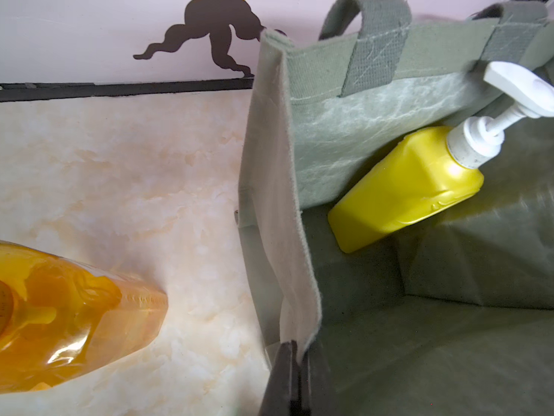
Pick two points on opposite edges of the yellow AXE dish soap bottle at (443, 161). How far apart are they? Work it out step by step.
Actual size: about 25.6 cm
Opposite edges: (343, 250), (539, 78)
Size in pixels = sqrt((539 - 343)^2 + (250 - 78)^2) = 261 px
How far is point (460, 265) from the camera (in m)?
0.274
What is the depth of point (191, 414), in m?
0.293
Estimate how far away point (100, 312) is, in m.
0.159
